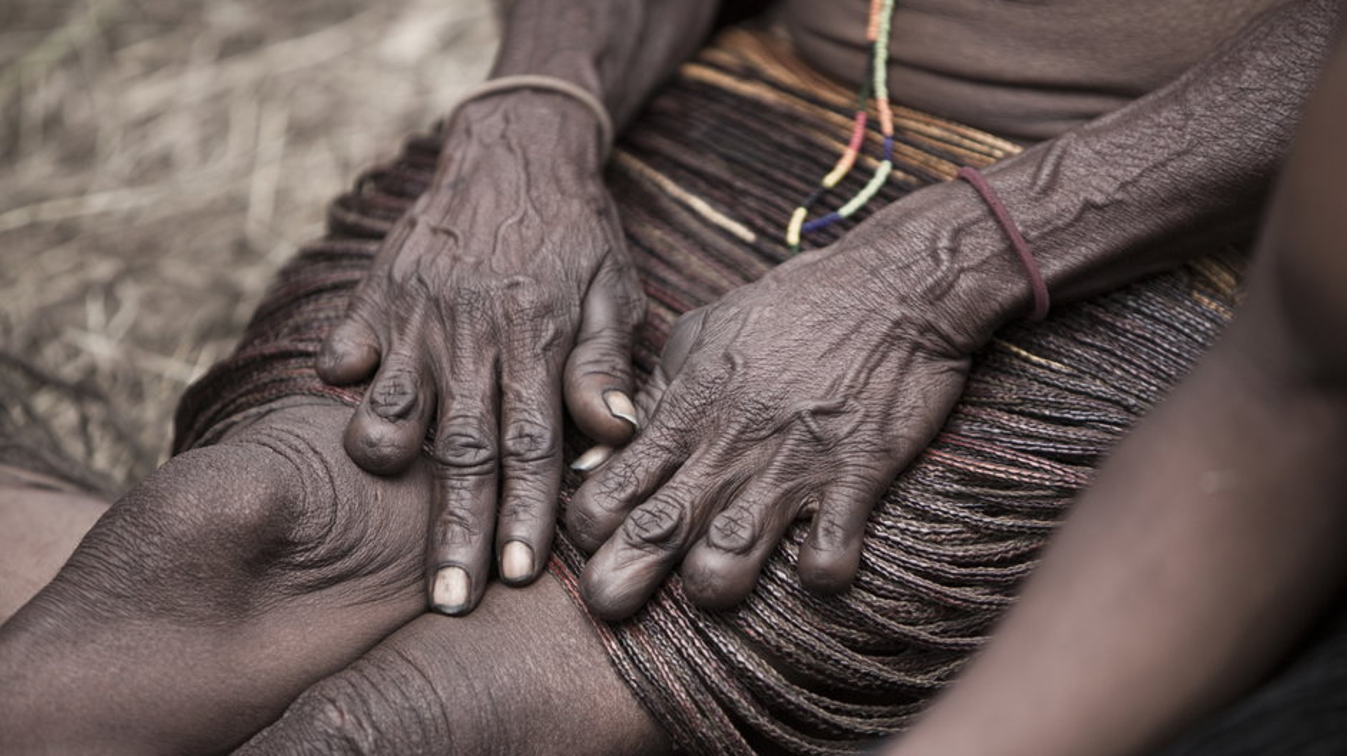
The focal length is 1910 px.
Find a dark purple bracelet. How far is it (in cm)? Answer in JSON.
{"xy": [1013, 241], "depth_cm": 65.9}
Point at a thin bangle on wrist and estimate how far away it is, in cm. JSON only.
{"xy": [545, 88], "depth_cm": 77.1}
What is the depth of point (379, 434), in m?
0.638
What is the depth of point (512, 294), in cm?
67.8
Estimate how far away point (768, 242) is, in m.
0.727
